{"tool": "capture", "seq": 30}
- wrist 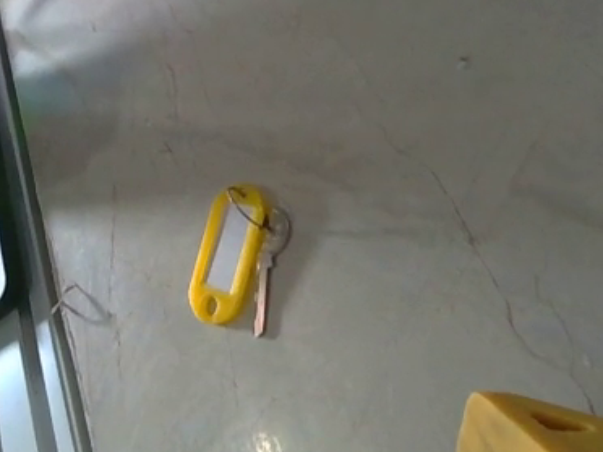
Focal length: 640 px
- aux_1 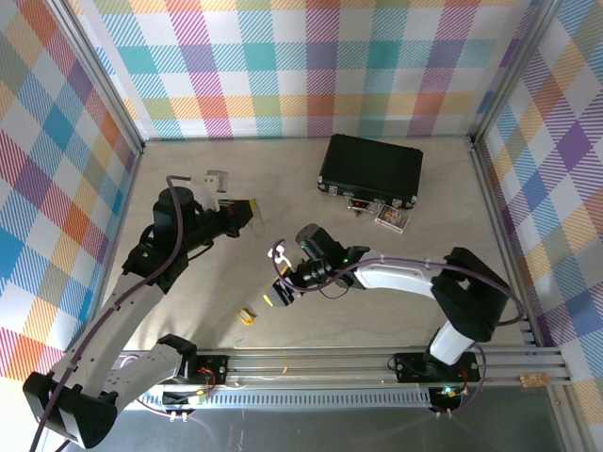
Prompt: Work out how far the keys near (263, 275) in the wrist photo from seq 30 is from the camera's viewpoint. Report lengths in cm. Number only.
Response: 20.9

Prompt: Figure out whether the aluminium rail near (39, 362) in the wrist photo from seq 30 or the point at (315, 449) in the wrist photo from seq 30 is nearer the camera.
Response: point at (315, 449) in the wrist photo from seq 30

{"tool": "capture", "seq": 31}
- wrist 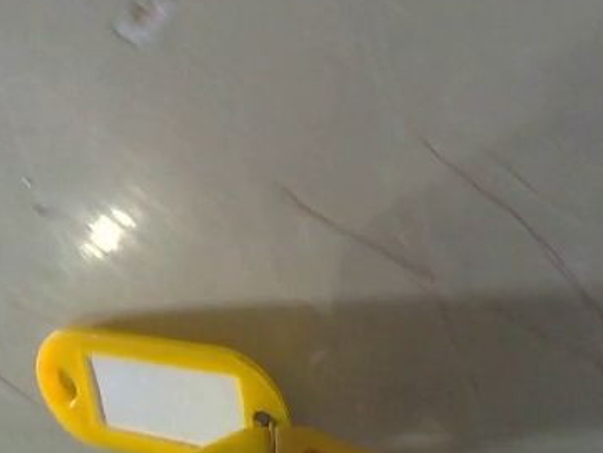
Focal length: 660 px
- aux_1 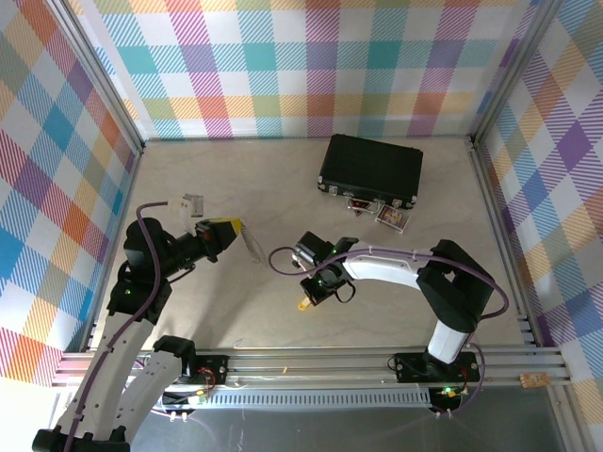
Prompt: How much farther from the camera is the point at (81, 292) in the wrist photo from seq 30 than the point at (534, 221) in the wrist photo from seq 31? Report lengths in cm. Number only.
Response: 15.3

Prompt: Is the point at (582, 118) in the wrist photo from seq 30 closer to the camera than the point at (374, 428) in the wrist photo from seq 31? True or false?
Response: False.

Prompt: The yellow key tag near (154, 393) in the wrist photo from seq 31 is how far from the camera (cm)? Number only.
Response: 11.1

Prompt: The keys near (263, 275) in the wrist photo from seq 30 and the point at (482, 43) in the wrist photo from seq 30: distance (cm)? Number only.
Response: 9.8

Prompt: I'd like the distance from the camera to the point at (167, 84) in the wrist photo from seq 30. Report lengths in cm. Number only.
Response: 25.1

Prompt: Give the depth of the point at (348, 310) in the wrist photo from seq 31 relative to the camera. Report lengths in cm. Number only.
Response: 10.2

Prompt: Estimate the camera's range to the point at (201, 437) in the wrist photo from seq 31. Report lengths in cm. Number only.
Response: 11.1

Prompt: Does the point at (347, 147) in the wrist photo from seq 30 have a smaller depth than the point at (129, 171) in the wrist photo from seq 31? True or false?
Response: False.

